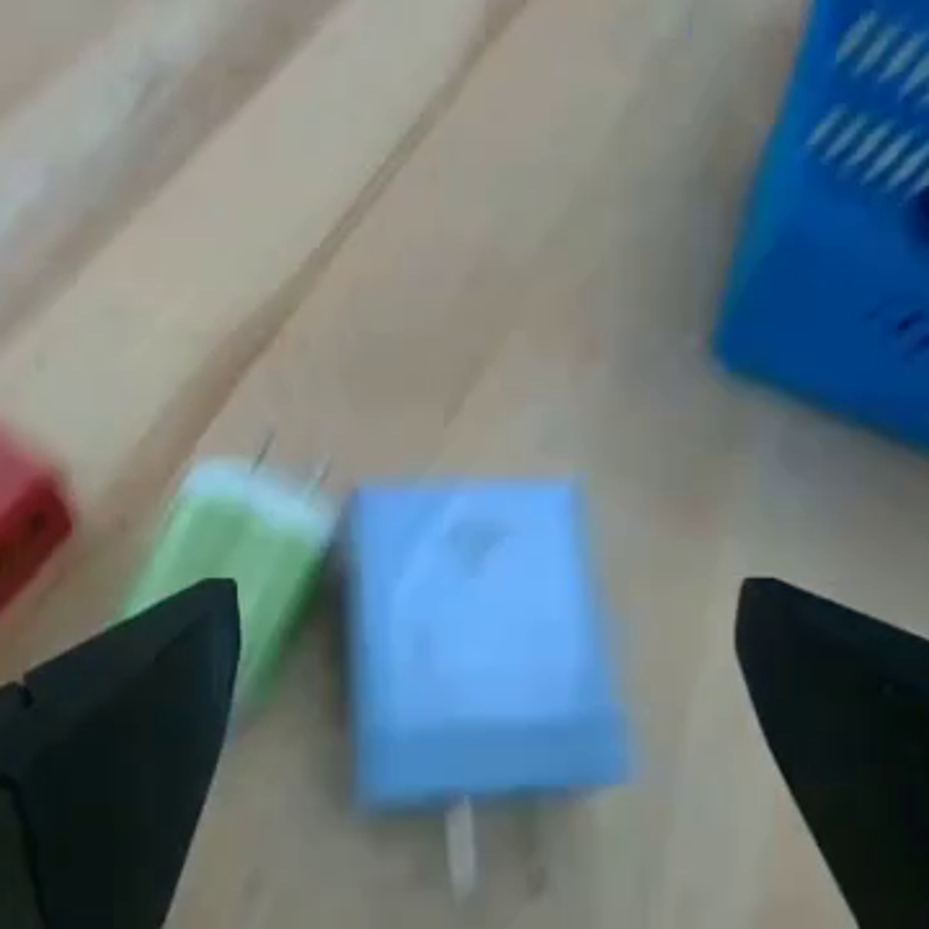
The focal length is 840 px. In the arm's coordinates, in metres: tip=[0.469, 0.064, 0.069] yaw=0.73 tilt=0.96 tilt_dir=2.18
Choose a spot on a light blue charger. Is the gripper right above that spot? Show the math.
Light blue charger: pixel (478, 633)
Spot straight below the gripper: (436, 693)
Offset right in the image ≈ 0.007 m
Offset up in the image ≈ 0.011 m
Image right, in the arm's axes = (cos(yaw), sin(yaw)) = (cos(0.73), sin(0.73)) = (0.745, 0.667)
Image up, in the arm's axes = (-sin(yaw), cos(yaw)) = (-0.667, 0.745)
Move = offset right × image right + offset up × image up = 0.007 × (0.745, 0.667) + 0.011 × (-0.667, 0.745) = (-0.002, 0.013) m
New position = tip + move = (0.469, 0.064) + (-0.002, 0.013) = (0.467, 0.077) m
Distance to move = √((-0.002)² + 0.013²) = 0.013 m
Lined up (within 0.02 m)? 0.013 < 0.02, so yes
